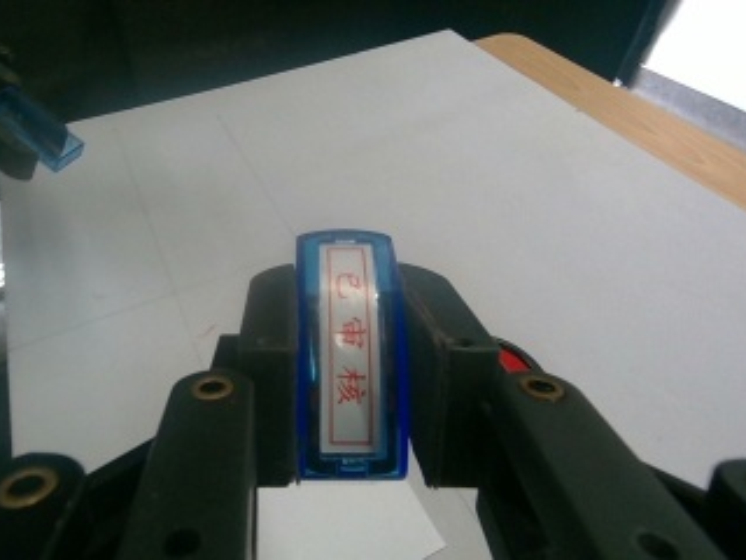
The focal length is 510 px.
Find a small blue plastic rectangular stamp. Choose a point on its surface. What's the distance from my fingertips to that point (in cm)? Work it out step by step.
Where the fingertips would meet: pixel (339, 308), depth ≈ 11.2 cm
Small blue plastic rectangular stamp: pixel (350, 306), depth ≈ 9.2 cm
Forward = object depth − fingertip depth = 9.2 − 11.2 = -2.0 cm
Right of the fingertips ≈ 0.0 cm
Down from the fingertips ≈ -0.2 cm
Total distance = √(forward² + right² + down²) = √((-2.0)² + 0.0² + (-0.2)²) = 2.0 cm
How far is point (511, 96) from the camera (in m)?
0.477
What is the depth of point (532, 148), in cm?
42.3
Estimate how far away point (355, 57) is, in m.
0.542
